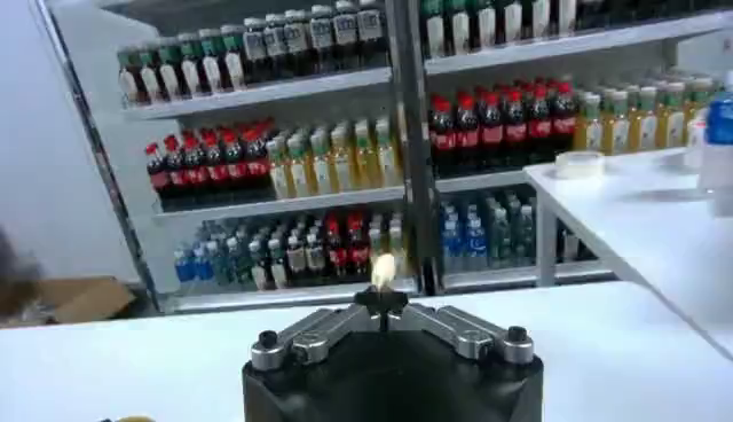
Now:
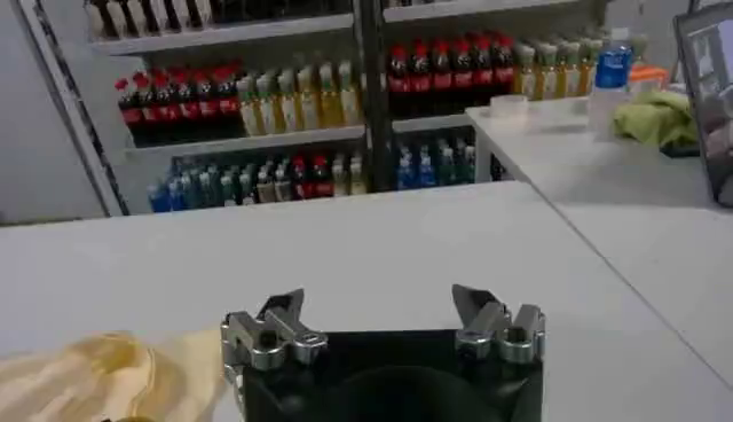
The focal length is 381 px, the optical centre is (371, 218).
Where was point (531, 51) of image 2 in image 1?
[596, 98]
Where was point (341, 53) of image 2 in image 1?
[380, 109]
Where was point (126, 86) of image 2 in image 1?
[156, 150]
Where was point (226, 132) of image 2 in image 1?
[255, 195]
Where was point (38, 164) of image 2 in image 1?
[79, 224]
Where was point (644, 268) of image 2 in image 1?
out of view
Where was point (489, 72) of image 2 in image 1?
[547, 123]
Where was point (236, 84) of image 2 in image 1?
[266, 144]
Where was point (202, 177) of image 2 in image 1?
[229, 241]
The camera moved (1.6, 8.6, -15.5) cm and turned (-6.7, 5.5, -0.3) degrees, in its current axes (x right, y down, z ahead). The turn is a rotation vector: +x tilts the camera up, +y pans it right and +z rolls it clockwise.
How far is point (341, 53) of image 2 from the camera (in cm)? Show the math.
Match in image 1: (380, 109)
Lens distortion: small
With the camera's turn undone = (380, 109) rotated by (6.7, -5.5, 0.3) degrees = (344, 58)
Shift in y = 58 - 53 = 5 px, too small to triangulate
Depth ~ 154.1 cm
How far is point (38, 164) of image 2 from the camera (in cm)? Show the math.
Match in image 1: (79, 224)
Lens distortion: small
With the camera's turn undone = (79, 224) rotated by (6.7, -5.5, 0.3) degrees = (14, 176)
Shift in x = 14 - 38 = -24 px
Pixels from centre = 14 - 371 = -357 px
Depth = (focal length * move right - pixels from centre * move ahead) / shift = (381 * 1.6 - (-357) * (-15.5)) / (-24) = (609.6 - 5533.5) / (-24) = -4923.9 / (-24) = 205.2 cm
